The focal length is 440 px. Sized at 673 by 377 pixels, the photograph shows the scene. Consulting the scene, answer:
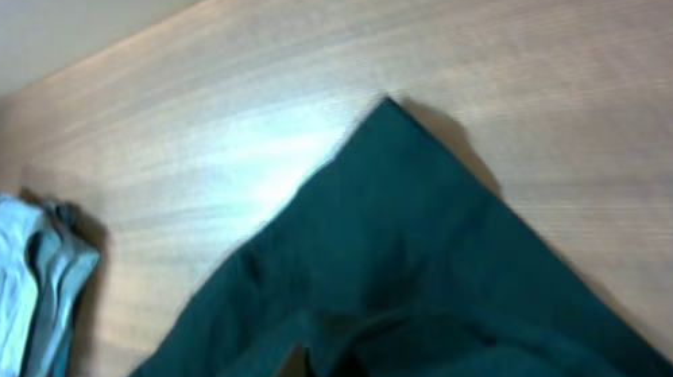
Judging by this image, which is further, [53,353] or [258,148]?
[53,353]

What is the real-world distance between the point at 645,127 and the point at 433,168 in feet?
0.382

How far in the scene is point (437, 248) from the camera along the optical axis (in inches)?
11.30

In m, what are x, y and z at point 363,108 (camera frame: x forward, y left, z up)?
(0.341, -0.020, 0.062)

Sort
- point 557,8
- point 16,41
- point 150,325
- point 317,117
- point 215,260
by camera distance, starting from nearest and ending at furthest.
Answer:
point 557,8
point 317,117
point 215,260
point 150,325
point 16,41

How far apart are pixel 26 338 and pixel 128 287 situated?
0.450ft

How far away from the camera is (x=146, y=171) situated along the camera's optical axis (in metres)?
0.490

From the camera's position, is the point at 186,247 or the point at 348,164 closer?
the point at 348,164

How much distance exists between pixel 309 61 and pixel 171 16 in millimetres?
215

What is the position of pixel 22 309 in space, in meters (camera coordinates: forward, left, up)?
(0.500, 0.376, -0.144)

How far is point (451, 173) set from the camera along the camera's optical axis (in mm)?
287

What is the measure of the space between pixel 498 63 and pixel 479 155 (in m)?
0.060

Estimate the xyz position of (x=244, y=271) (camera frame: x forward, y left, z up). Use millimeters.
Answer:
(364, 77, -70)

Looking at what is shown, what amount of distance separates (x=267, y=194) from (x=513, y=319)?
0.724ft

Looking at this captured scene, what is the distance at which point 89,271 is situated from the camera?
52.3 centimetres

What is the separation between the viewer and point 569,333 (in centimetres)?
24.5

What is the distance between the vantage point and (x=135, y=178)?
501mm

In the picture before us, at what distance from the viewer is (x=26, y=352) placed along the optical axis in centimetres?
49.2

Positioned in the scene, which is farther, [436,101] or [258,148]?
[258,148]

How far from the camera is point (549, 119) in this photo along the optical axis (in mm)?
269

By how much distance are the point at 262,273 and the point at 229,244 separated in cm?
6.3

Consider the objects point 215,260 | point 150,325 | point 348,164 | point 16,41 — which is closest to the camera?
point 348,164

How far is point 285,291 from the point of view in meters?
0.346
